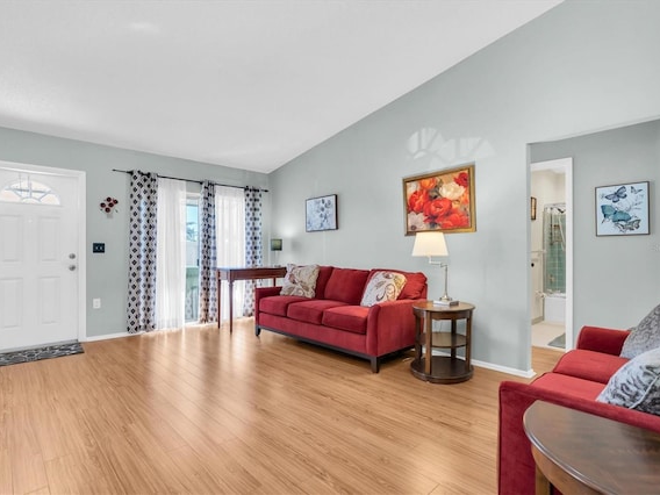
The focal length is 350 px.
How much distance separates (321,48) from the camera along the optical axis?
3014mm

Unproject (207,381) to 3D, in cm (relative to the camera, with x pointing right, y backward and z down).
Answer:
(-105, -297, 114)

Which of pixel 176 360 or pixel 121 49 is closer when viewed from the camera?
pixel 121 49

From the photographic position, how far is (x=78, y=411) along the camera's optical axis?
7.81 feet

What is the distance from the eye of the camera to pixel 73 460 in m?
1.83

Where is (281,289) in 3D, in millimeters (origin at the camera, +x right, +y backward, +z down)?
(-646, -4668, 562)

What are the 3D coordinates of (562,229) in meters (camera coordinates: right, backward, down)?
(3.50, -5.39, -0.27)

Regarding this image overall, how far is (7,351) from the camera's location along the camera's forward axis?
3.73 metres

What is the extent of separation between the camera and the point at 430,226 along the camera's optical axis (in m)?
3.79

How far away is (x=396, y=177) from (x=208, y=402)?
9.76 feet

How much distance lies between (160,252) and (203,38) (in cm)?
298

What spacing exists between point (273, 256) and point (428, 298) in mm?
2986

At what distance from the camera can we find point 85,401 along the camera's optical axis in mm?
2551

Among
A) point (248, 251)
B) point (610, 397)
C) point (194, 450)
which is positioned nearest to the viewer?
point (610, 397)

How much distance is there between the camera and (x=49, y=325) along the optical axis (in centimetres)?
401

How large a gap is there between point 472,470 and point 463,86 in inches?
128

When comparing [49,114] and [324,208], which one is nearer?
[49,114]

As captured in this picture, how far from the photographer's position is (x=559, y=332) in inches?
187

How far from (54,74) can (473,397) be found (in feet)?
14.0

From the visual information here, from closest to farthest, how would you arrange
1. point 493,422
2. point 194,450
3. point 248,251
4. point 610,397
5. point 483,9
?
point 610,397, point 194,450, point 493,422, point 483,9, point 248,251

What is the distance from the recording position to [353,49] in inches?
122

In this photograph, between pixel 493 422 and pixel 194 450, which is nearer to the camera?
pixel 194 450

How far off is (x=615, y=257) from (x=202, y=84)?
4381mm
